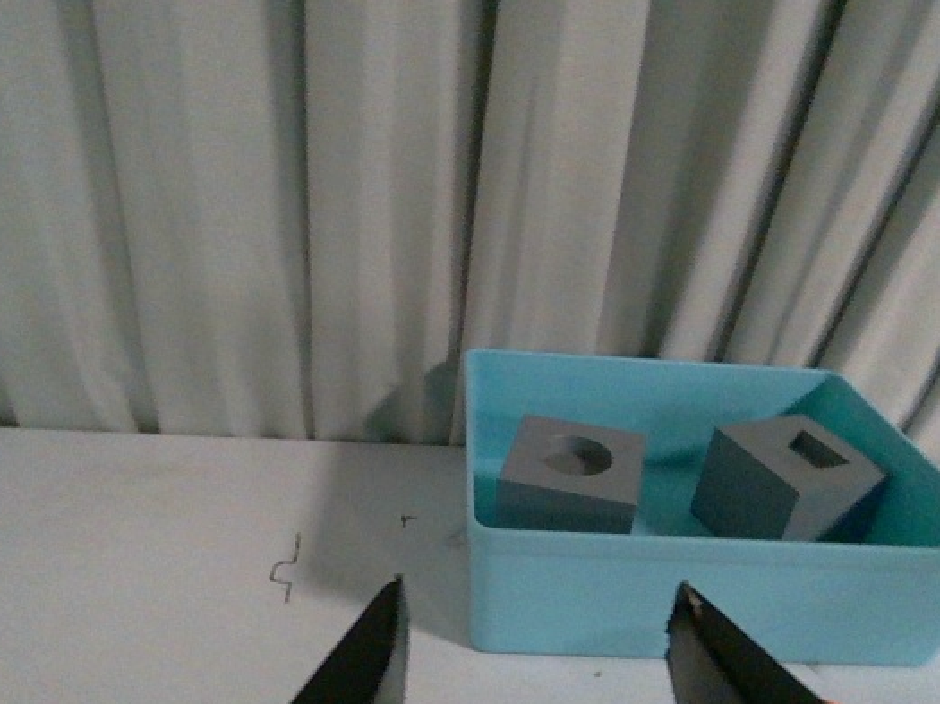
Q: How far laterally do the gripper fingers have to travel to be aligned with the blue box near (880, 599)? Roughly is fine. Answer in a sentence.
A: In the left-right direction, the blue box near (880, 599) is displaced from the claw by 24 cm to the right.
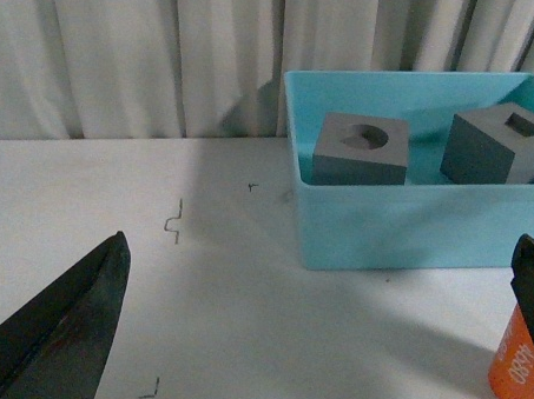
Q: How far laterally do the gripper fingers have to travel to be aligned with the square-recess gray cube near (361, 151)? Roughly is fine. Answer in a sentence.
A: In the left-right direction, the square-recess gray cube near (361, 151) is displaced from the claw by 8 cm to the right.
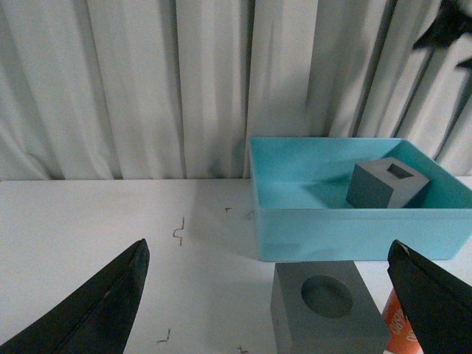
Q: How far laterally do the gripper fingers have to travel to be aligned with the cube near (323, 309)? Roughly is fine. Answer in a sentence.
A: In the left-right direction, the cube near (323, 309) is displaced from the claw by 8 cm to the right.
